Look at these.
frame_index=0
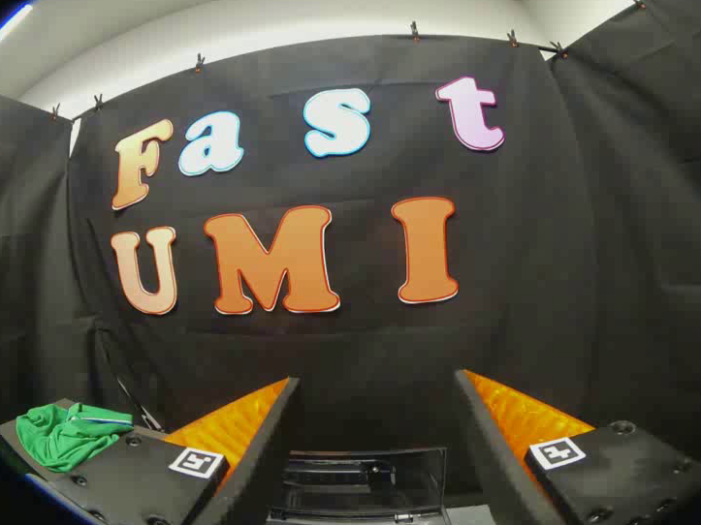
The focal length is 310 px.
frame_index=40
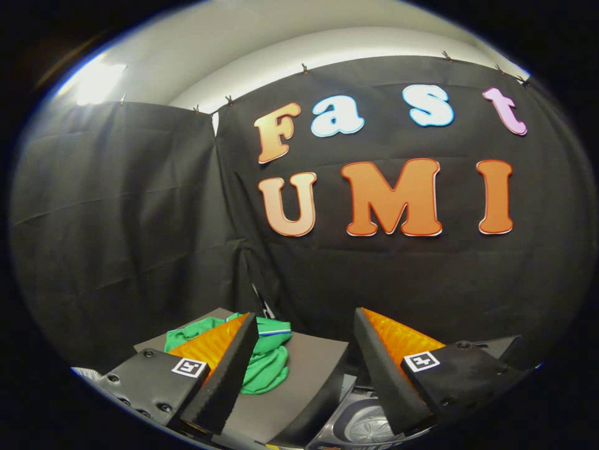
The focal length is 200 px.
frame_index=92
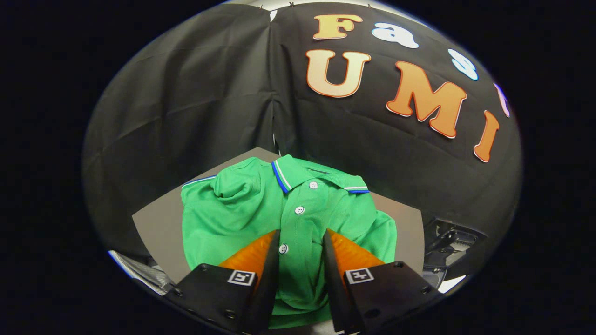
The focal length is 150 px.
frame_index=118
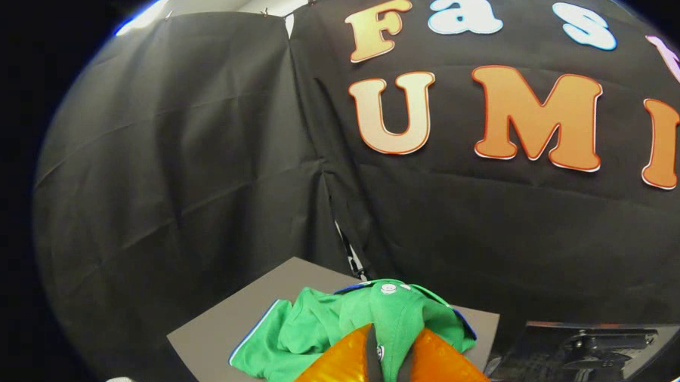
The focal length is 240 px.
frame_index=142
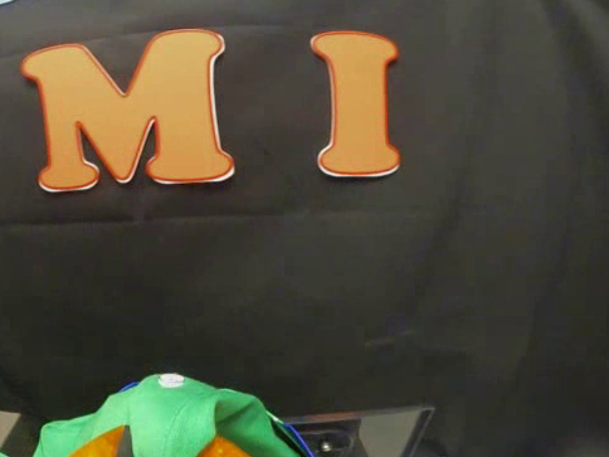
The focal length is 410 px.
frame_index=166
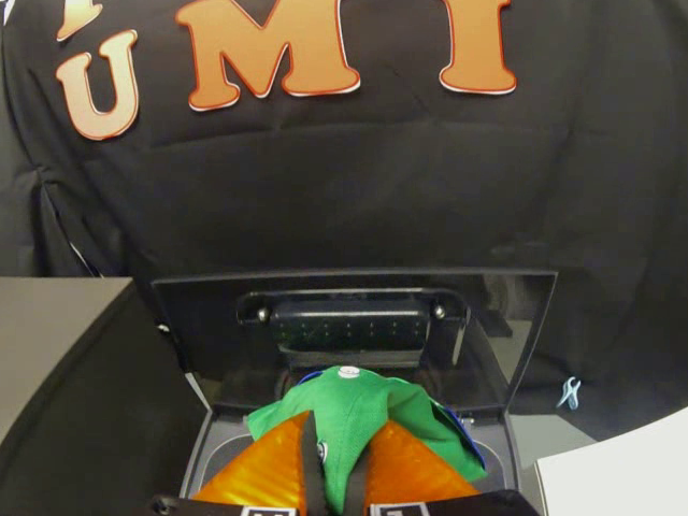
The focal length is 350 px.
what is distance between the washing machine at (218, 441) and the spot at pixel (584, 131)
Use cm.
94.9
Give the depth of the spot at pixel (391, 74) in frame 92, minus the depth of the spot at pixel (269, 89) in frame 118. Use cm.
-37.8
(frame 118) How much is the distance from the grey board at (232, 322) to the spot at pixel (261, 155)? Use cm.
66.3
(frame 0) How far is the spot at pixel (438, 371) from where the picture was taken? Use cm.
81.6
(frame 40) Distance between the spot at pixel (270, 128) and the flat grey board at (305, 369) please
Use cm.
106.5
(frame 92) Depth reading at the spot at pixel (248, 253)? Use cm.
9.2
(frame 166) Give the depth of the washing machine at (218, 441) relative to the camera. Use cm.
37.2
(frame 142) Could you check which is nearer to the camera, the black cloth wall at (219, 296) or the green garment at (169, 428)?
green garment
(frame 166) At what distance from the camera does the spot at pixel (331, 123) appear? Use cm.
65.6
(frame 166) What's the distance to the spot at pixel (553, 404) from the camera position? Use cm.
103.7
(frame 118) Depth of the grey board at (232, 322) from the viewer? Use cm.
33.8
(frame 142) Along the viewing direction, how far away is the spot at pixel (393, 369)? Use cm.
89.7
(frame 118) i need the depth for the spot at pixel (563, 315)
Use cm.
47.3
